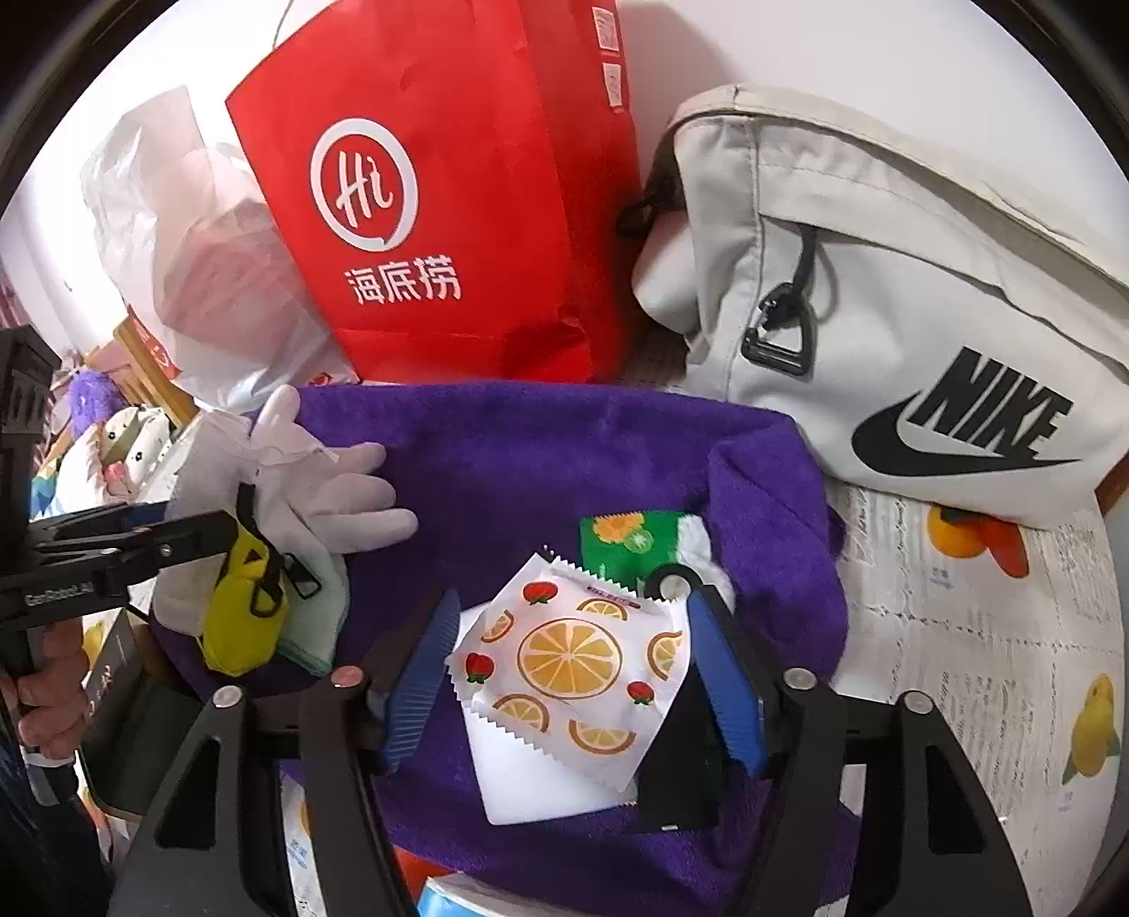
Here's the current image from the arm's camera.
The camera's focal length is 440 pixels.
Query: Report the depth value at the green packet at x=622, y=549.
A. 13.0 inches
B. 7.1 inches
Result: B
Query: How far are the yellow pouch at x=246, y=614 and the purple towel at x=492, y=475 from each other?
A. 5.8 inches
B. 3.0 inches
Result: A
